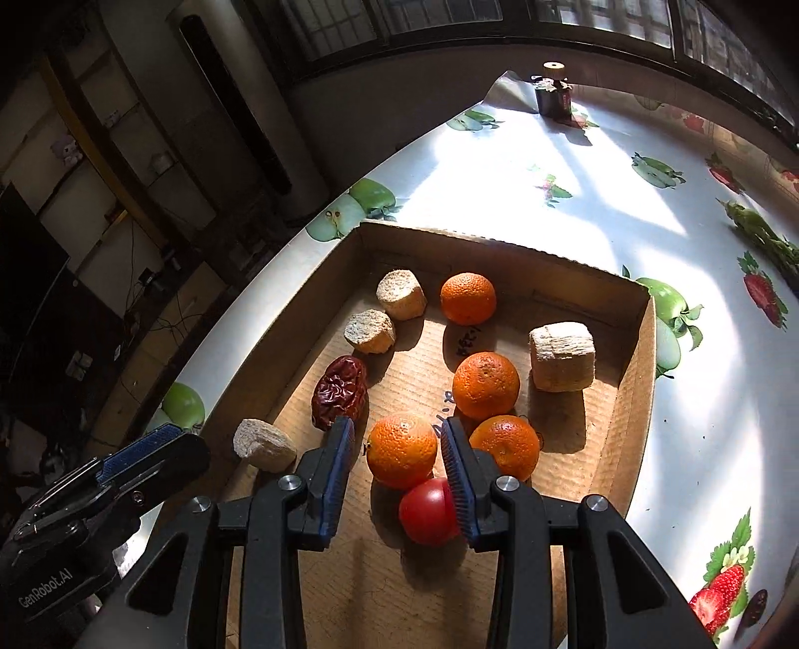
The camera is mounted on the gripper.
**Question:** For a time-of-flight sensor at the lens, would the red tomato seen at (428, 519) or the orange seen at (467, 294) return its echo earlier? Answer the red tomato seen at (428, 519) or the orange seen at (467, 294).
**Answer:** the red tomato

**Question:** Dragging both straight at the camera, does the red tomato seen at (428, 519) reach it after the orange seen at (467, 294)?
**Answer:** no

